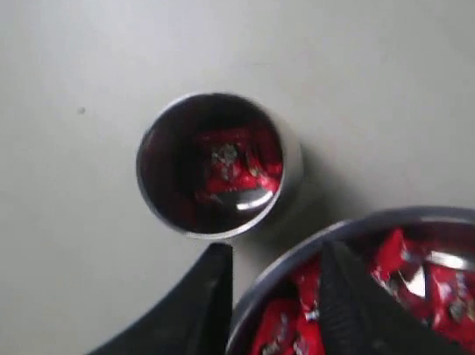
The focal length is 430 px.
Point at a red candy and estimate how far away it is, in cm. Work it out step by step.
Pixel: (275, 336)
Edge pixels: (256, 332), (290, 345)
Span in pixels = √((290 − 256)² + (345 − 332)²) = 36 px
Real span ≈ 2.0 cm
Depth = focal length × real span ÷ span in pixels = 430 × 2.0 ÷ 36 = 23.9 cm
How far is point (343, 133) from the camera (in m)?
0.25
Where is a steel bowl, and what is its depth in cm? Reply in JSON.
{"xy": [170, 168], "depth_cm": 20.6}
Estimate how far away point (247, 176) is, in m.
0.23
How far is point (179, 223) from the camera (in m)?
0.19
